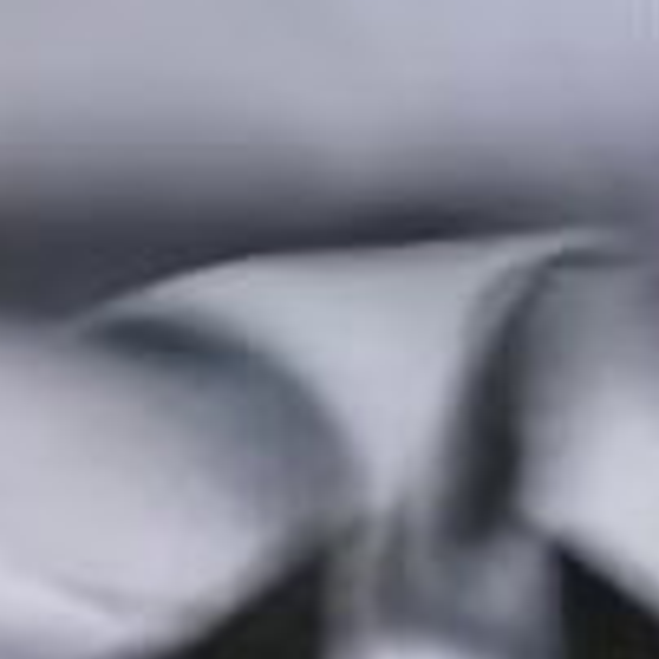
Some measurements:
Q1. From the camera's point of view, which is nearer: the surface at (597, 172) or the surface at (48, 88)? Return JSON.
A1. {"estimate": "surface at (597, 172)"}

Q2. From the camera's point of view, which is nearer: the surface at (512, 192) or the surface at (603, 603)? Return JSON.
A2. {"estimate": "surface at (603, 603)"}

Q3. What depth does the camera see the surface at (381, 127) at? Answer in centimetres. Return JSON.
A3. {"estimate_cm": 24.5}

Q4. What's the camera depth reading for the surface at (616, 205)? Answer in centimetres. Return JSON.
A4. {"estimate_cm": 23.5}

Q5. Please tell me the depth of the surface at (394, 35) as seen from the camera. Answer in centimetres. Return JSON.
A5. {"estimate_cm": 24.0}

